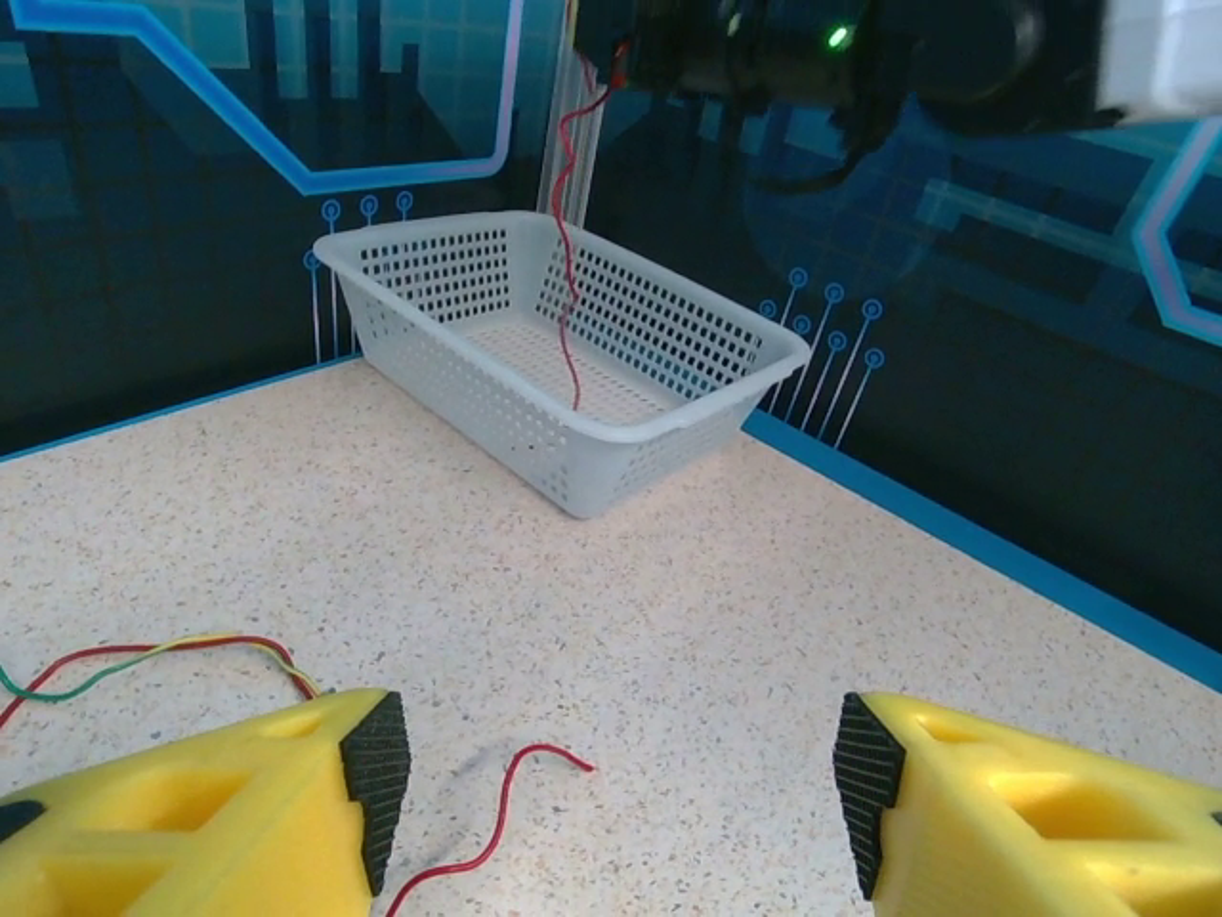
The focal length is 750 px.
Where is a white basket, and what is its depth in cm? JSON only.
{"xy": [455, 297], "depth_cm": 71.2}
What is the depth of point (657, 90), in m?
0.382
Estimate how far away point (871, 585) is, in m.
0.532
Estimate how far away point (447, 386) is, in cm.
55.5
